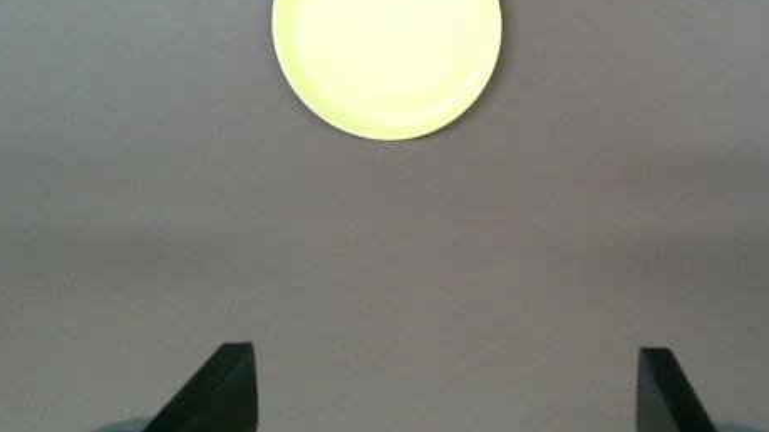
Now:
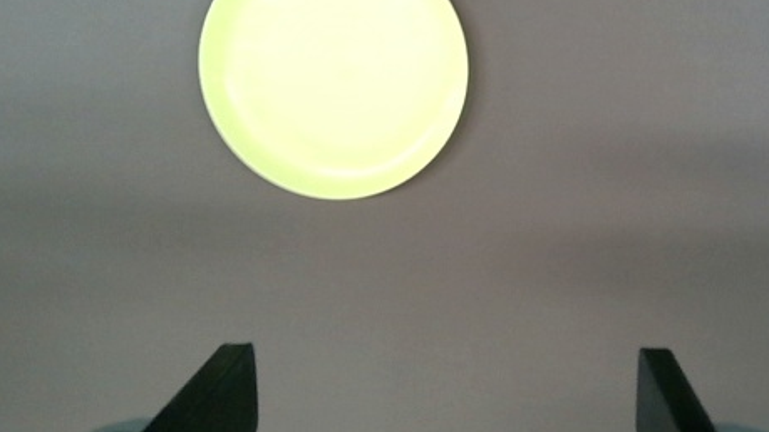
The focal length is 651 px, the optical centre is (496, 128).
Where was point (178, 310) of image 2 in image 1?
[258, 248]
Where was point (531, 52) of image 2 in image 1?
[555, 5]
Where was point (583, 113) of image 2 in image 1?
[603, 55]
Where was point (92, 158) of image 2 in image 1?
[181, 117]
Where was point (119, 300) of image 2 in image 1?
[208, 241]
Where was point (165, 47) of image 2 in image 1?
[240, 18]
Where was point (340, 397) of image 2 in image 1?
[402, 320]
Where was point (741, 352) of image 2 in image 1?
[754, 264]
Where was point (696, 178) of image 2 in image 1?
[705, 109]
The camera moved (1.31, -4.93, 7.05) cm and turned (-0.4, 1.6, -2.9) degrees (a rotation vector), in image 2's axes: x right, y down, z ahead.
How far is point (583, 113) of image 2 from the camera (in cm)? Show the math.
Match in image 1: (603, 55)
Lens distortion: small
With the camera's turn undone = (603, 55) rotated by (0.4, -1.6, 2.9) degrees = (588, 56)
Parallax in y = 56 - 113 = -57 px
Pixels from centre = 56 - 128 = -72 px
Depth = (focal length * move down - pixels from centre * move ahead) / parallax = (651 * (-4.93) - (-72) * 7.05) / (-57) = (-3209.43 - (-507.6)) / (-57) = -2701.83 / (-57) = 47.4 cm
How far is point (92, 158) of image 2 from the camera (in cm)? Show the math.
Match in image 1: (181, 117)
Lens distortion: small
With the camera's turn undone = (181, 117) rotated by (0.4, -1.6, 2.9) degrees = (159, 96)
Parallax in x = 159 - 92 = 67 px
Pixels from centre = 159 - 496 = -337 px
Depth = (focal length * move right - pixels from centre * move ahead) / parallax = (651 * 1.31 - (-337) * 7.05) / 67 = (852.81 - (-2375.85)) / 67 = 3228.66 / 67 = 48.2 cm
